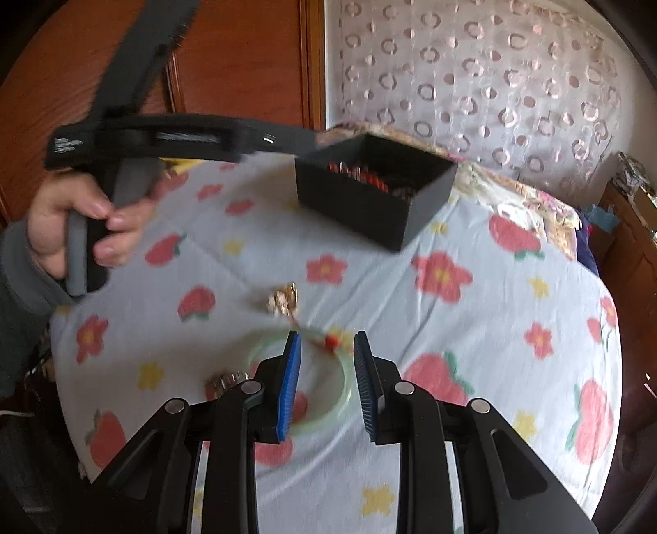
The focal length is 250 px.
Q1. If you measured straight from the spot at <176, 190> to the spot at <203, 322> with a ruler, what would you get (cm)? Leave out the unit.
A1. 26.4

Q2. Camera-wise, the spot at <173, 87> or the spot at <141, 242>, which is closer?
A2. spot at <141, 242>

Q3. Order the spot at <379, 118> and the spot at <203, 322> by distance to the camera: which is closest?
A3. spot at <203, 322>

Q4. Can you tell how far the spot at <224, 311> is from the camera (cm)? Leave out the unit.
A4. 18.0

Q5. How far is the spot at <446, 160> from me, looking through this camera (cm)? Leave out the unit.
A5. 23.6

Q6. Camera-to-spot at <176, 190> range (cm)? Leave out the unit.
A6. 32.3

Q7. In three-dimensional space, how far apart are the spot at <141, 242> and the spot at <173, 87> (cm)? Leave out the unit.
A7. 71.8

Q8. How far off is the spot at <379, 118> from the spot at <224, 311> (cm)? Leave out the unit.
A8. 218.6

